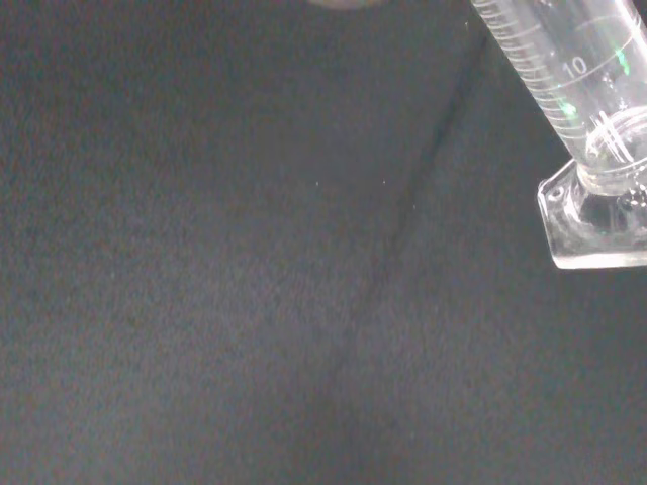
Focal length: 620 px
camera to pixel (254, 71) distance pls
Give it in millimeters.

Approximately 277 mm

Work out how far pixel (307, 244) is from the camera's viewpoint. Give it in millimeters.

Approximately 305 mm

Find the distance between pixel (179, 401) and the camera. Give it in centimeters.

Approximately 31.2 cm

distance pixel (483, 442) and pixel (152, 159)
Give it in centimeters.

Approximately 24.4 cm

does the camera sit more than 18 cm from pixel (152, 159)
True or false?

True

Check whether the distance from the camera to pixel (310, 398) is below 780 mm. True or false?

True

